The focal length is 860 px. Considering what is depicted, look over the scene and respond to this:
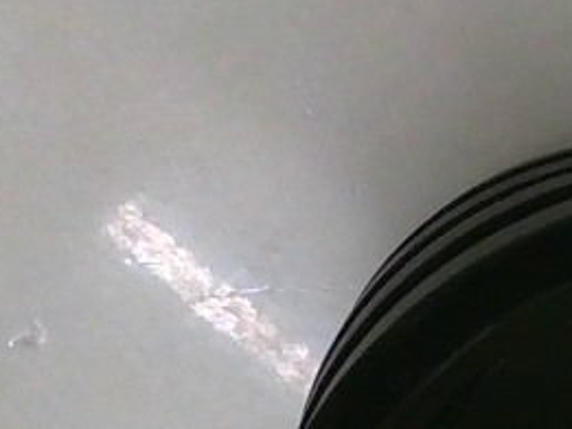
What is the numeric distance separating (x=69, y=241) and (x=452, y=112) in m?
0.070

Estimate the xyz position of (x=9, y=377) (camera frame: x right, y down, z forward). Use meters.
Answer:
(-0.052, 0.031, 0.164)

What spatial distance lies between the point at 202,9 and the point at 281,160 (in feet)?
0.087

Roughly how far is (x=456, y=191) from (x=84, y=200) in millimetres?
64

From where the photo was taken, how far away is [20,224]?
0.155 meters

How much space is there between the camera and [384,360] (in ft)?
0.277

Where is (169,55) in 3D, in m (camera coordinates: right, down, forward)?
(-0.018, -0.025, 0.139)

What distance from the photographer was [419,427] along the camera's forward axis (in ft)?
0.295

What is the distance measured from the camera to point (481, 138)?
0.128 meters

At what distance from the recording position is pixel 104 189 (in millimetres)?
149

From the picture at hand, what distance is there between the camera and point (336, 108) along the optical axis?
0.134 m

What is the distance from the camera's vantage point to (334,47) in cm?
13.1

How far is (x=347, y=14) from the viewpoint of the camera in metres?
0.130

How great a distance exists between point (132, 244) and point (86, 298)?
1.5cm

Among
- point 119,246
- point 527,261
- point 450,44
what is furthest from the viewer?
point 119,246

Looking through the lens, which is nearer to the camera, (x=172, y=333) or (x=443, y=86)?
(x=443, y=86)

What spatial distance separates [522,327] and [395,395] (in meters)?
0.014

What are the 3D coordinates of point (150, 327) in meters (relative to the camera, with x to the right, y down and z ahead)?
(-0.024, 0.020, 0.152)

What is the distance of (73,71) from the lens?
5.70 inches

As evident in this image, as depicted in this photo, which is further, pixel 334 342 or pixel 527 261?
pixel 334 342

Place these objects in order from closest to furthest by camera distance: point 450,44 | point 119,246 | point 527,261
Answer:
point 527,261 → point 450,44 → point 119,246

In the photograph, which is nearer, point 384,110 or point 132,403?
point 384,110
